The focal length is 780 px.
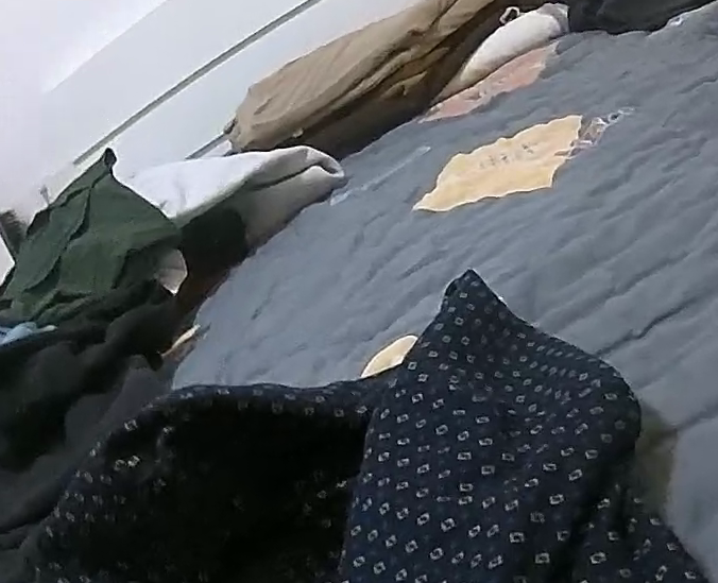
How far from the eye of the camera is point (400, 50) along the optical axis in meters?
1.402

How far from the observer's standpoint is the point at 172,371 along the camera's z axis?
0.870 m

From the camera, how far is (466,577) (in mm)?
257

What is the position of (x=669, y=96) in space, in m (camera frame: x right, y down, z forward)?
(0.312, -0.211, 0.751)

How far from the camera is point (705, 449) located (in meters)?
0.302

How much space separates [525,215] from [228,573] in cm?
42.2

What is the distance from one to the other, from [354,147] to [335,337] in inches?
32.39

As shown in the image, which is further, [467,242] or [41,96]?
[41,96]

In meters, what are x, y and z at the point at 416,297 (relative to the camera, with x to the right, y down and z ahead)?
(0.047, 0.005, 0.642)

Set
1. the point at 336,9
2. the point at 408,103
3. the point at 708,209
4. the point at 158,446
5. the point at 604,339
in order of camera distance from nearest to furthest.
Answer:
the point at 158,446
the point at 604,339
the point at 708,209
the point at 408,103
the point at 336,9

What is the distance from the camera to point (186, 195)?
3.761 feet

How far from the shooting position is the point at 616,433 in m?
0.291

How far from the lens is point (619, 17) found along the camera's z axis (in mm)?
1182

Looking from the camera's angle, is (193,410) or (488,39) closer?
(193,410)

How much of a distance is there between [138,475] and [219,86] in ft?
5.137

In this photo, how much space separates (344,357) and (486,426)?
0.947ft

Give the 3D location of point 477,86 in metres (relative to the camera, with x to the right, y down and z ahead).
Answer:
(0.201, -0.365, 1.347)

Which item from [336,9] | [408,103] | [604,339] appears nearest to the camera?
[604,339]

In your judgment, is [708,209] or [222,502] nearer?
[222,502]

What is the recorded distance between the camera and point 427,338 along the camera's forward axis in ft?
1.377

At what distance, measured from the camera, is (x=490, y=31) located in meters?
1.428

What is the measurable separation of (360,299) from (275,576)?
0.376 m

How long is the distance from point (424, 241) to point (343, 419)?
0.393m
